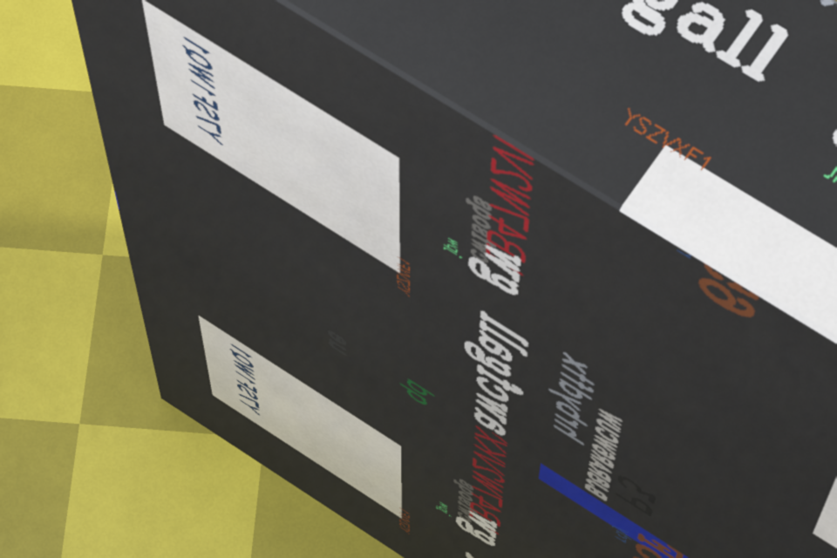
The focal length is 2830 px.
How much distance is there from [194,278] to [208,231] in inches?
1.42

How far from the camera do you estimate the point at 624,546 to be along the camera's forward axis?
2.061 ft

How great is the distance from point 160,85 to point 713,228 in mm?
138

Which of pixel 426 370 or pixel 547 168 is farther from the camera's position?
pixel 426 370

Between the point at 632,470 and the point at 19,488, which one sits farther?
the point at 19,488

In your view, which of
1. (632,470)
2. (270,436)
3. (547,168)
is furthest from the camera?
(270,436)

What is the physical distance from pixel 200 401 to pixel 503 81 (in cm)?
26.9

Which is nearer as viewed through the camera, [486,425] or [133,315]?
[486,425]

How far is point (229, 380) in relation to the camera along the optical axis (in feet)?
2.331

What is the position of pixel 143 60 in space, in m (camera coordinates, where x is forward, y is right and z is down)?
(0.564, -0.055, -0.043)

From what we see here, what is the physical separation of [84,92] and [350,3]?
31.4cm

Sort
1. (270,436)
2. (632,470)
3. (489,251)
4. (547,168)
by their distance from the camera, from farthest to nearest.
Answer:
1. (270,436)
2. (632,470)
3. (489,251)
4. (547,168)

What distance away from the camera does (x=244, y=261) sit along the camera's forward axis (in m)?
0.627

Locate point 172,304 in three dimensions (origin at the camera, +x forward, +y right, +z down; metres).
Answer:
(0.687, -0.060, 0.006)

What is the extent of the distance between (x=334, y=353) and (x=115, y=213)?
0.163 metres

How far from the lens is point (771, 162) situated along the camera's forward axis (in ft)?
1.596

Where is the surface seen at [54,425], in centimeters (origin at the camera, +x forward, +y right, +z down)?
(76.2, -9.8, 4.0)

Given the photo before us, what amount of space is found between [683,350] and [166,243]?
173 millimetres

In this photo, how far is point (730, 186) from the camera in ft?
1.590

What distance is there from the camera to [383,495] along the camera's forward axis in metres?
0.711

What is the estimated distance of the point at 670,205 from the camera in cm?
48.3

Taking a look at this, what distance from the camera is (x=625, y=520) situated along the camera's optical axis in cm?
61.4

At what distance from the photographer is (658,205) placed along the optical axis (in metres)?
0.483
